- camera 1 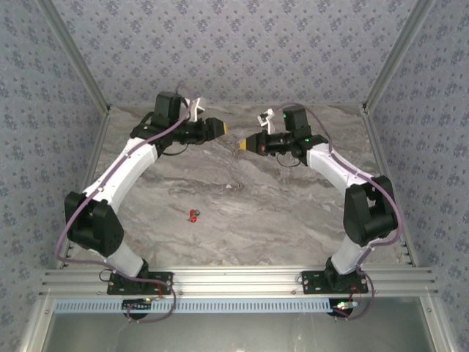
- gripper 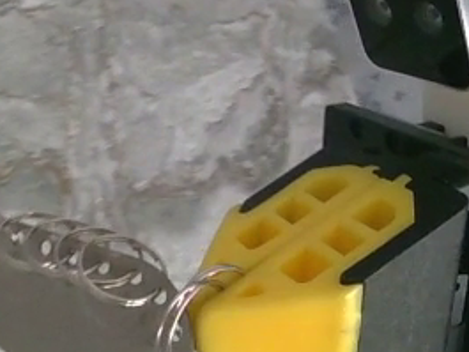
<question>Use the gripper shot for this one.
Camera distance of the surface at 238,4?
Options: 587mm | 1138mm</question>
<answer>587mm</answer>
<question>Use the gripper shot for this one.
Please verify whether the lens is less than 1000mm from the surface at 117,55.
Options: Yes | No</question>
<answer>Yes</answer>
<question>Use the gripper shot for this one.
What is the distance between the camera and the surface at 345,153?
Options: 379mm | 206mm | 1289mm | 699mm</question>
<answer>206mm</answer>
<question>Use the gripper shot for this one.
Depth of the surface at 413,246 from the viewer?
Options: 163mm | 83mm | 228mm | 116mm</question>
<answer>163mm</answer>
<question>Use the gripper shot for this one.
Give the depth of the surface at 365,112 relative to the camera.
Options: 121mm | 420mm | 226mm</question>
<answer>226mm</answer>
